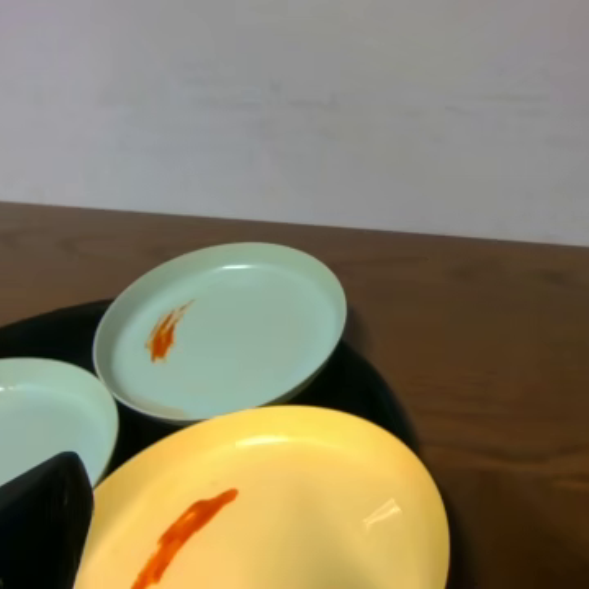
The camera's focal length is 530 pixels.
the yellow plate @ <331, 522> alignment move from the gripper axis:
Left by 0.003 m and down by 0.143 m.
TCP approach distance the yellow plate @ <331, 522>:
0.121 m.
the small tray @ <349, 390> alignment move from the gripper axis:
Right by 0.008 m and down by 0.137 m.
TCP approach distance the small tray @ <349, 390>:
0.227 m.
